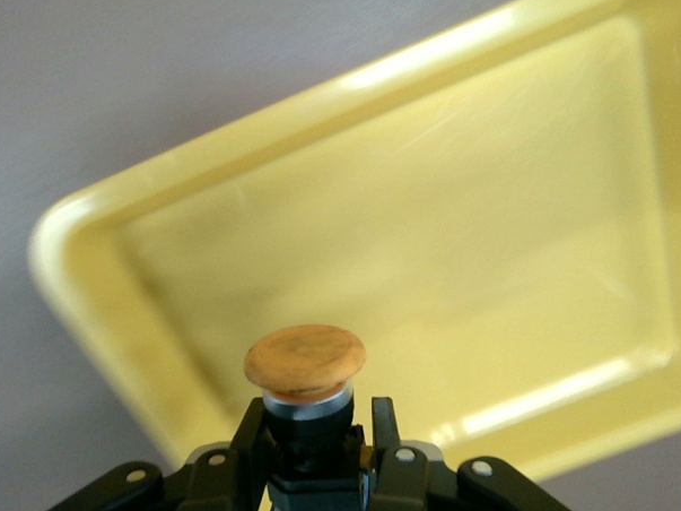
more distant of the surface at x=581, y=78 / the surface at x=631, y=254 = the surface at x=631, y=254
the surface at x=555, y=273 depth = 25.0 cm
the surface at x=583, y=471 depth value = 30.7 cm
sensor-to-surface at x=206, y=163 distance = 19.6 cm
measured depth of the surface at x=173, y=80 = 20.2 cm
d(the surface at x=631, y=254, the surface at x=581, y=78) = 10.7 cm
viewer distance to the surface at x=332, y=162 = 22.0 cm
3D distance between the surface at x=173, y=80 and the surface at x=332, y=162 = 8.2 cm
